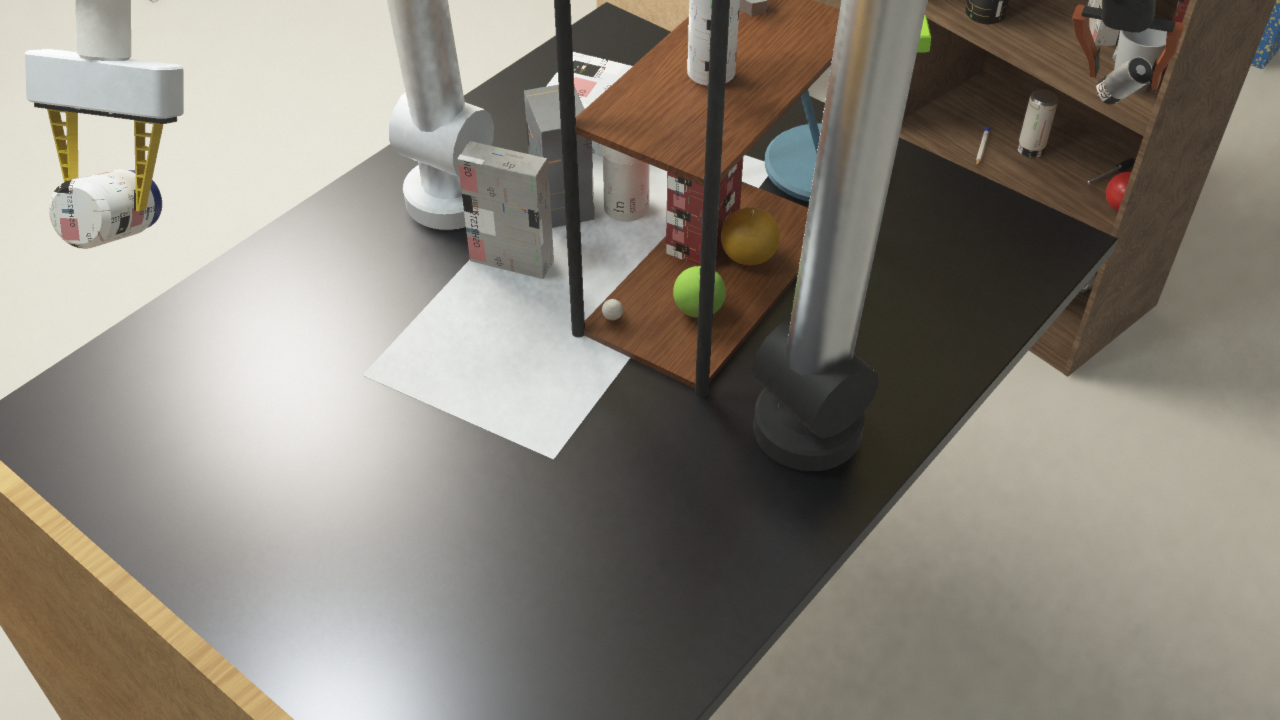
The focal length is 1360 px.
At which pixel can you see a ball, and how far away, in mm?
(612, 309), 1664 mm

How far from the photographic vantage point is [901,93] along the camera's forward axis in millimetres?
1207

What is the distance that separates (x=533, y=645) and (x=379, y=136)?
2.10 meters

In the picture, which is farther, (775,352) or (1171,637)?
(1171,637)

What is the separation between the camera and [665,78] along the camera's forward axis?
4.927 feet

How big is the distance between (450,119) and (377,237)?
0.658 feet

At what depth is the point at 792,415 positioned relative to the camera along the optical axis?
4.968 ft

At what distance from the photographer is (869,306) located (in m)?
1.72

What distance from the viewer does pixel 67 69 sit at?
1236 mm

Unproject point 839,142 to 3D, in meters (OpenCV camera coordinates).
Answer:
(0.183, -0.200, 1.244)

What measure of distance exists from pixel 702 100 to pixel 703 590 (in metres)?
0.53

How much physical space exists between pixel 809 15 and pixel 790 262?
0.32 meters

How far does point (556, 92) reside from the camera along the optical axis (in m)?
1.75

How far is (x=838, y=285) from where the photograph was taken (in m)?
1.36

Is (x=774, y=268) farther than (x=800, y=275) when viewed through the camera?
Yes

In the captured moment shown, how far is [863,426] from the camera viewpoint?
154.2 cm

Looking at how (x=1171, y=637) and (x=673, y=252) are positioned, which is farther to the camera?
(x=1171, y=637)

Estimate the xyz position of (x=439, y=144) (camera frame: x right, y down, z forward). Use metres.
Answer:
(-0.254, -0.273, 1.717)

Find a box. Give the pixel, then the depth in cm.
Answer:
[507, 209], 167.8 cm
